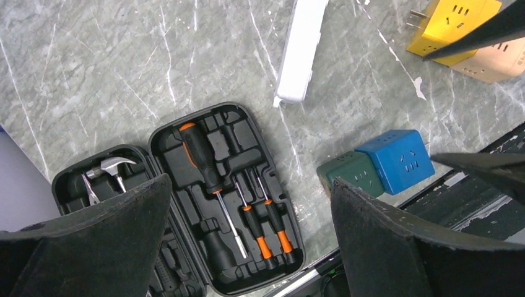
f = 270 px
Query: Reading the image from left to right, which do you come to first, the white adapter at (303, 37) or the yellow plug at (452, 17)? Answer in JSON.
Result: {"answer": "the white adapter"}
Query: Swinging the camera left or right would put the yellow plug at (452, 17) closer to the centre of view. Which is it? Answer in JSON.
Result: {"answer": "right"}
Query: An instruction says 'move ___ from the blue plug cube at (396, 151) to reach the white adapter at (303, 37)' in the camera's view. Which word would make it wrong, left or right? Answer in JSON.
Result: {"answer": "right"}
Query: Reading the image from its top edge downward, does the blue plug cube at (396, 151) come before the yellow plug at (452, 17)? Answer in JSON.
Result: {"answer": "no"}
